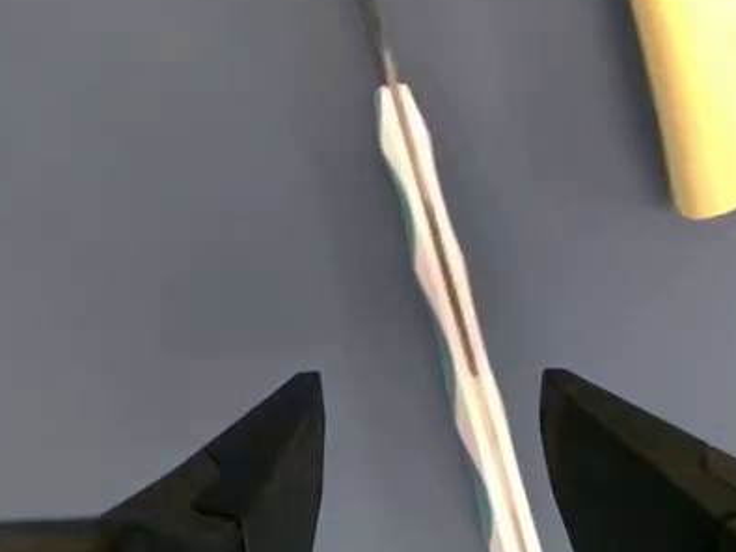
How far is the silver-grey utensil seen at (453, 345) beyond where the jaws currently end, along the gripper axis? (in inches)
0.8

